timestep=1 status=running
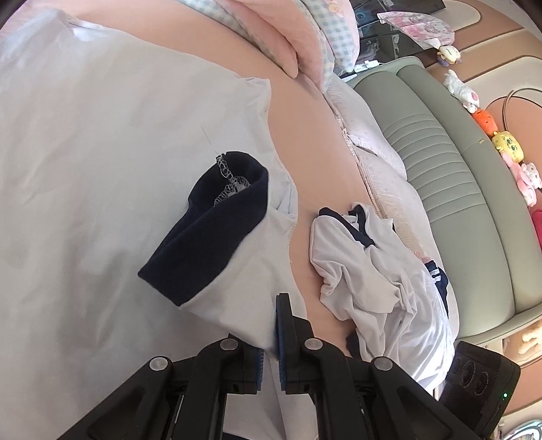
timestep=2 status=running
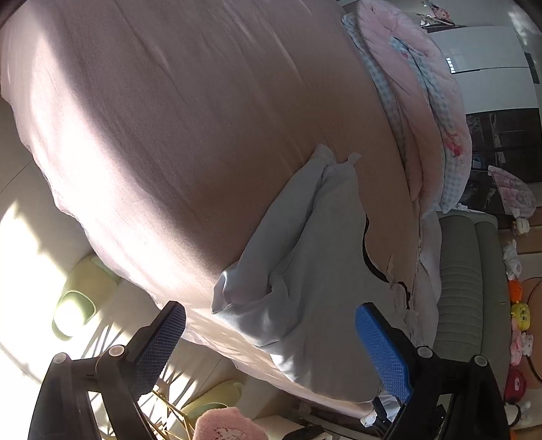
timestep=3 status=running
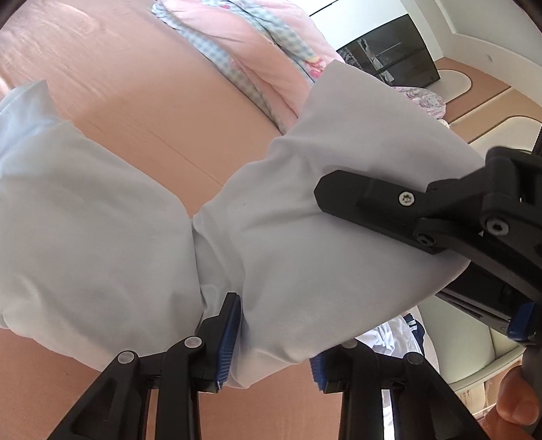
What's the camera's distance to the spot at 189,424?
3.8cm
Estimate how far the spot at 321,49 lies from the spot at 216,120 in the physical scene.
43.7cm
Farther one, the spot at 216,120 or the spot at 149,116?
the spot at 216,120
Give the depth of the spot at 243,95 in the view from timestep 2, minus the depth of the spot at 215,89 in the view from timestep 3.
-32.5cm
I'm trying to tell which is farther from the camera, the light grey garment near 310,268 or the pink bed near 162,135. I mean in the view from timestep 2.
the light grey garment
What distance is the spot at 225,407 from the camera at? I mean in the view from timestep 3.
13.5cm
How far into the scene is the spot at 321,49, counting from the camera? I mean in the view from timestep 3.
54.3cm
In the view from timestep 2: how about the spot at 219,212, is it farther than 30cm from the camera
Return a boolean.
false
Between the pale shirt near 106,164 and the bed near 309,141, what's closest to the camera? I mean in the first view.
the pale shirt
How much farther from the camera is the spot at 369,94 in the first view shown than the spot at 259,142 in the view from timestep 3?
57.4cm
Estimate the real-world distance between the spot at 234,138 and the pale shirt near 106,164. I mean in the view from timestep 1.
13.0cm
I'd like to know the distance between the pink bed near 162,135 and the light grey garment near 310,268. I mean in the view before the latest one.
16.1cm
